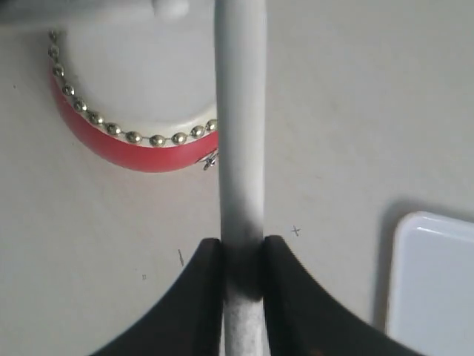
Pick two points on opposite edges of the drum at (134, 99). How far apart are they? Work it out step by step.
True span ≈ 9.6 cm
Edges: (129, 24), (139, 170)
Span in the image = √((139 − 129)² + (170 − 24)²) = 146 px
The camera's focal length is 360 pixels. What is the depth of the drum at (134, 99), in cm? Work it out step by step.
Distance from the camera = focal length × true span / span in the image = 360 × 9.6 / 146 = 23.7 cm
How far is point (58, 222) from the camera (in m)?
0.297
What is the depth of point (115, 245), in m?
0.304
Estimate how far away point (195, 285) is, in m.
0.087
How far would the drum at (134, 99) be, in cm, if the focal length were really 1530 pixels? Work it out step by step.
Distance from the camera = focal length × true span / span in the image = 1530 × 9.6 / 146 = 100.6 cm
